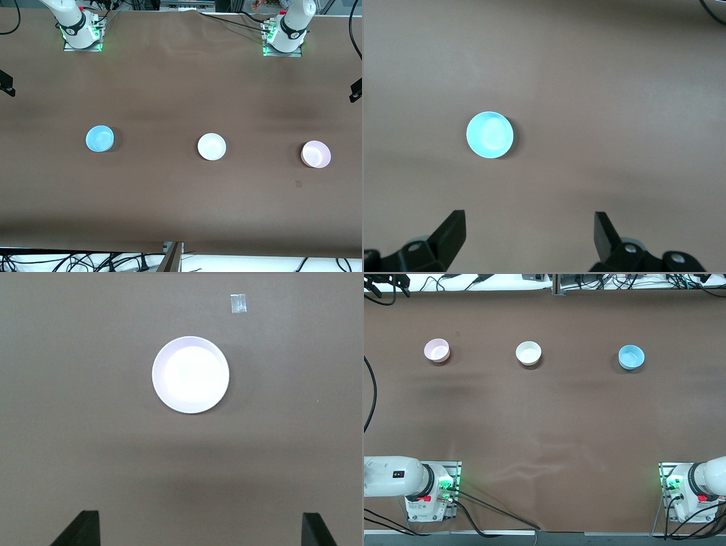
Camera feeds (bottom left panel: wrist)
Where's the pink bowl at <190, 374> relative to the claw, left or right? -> Left.
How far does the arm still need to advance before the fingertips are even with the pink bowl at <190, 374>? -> 16.0 in.
